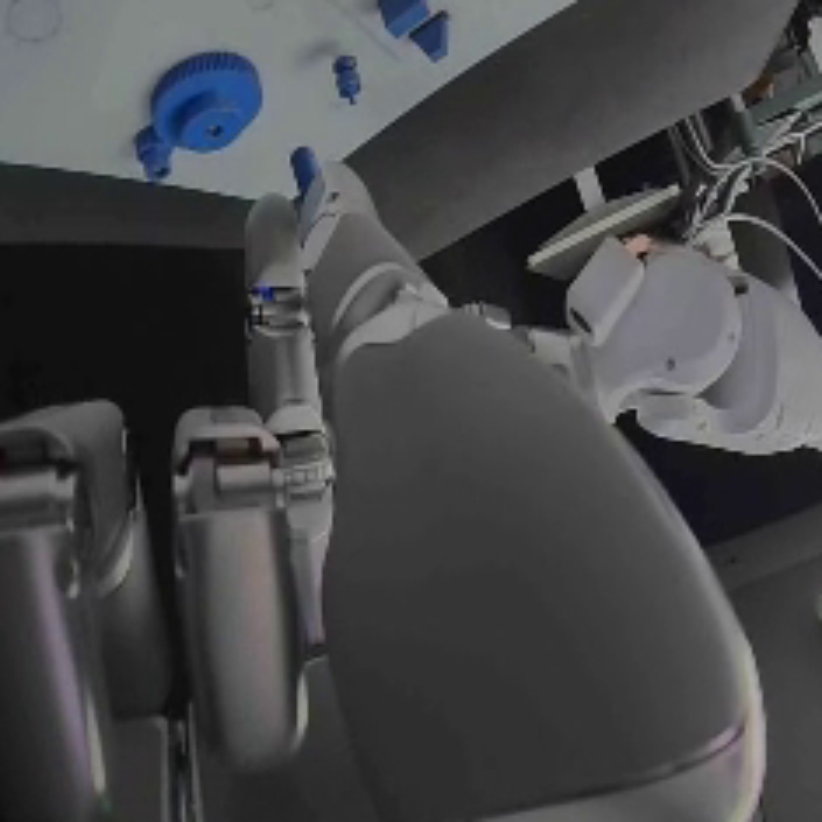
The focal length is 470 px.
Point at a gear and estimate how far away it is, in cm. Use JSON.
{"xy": [204, 103], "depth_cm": 21.0}
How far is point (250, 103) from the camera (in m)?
0.231
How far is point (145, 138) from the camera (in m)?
0.217
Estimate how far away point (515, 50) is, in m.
0.332
